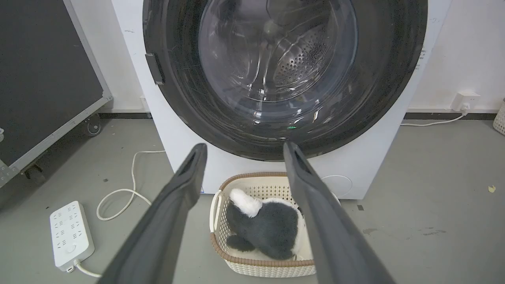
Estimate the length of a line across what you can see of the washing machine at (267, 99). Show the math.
Real size ~ 59.1 cm
Edge pixels: (146, 99), (410, 99)
Size in the image = 410 - 146 = 264 px
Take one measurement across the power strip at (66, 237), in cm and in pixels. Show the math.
Real size ~ 11.1 cm
Edge pixels: (52, 242), (89, 231)
Size in the image = sqrt((89 - 52)**2 + (242 - 231)**2) = 39 px
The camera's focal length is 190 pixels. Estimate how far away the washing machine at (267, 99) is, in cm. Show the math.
Distance = focal length * real size / size in the image = 190 * 59.1 / 264 = 42.5 cm
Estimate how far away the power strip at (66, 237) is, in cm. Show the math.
Distance = focal length * real size / size in the image = 190 * 11.1 / 39 = 54.1 cm
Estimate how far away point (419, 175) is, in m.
0.710
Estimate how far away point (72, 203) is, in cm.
66.3
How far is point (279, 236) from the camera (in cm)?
45.6
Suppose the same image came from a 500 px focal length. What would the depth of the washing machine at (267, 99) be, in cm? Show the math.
Distance = focal length * real size / size in the image = 500 * 59.1 / 264 = 111.9 cm
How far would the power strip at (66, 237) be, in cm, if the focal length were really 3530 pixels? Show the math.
Distance = focal length * real size / size in the image = 3530 * 11.1 / 39 = 1004.7 cm
